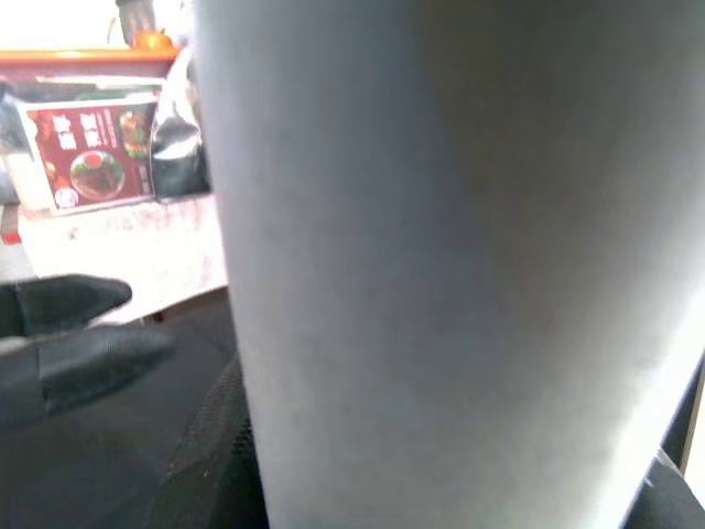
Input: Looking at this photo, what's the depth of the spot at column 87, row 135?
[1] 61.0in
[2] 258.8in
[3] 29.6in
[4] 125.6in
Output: [3]
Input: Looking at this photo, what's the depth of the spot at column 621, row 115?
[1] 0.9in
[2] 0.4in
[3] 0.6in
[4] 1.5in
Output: [4]
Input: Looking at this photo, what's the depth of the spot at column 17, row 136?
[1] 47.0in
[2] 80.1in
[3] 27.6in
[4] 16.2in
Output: [3]
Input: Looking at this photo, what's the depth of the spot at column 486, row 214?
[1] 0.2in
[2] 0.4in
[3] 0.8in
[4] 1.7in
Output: [4]
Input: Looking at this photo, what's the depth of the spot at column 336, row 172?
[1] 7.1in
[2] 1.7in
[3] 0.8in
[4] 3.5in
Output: [2]
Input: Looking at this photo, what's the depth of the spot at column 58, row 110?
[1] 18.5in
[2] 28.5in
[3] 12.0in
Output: [2]
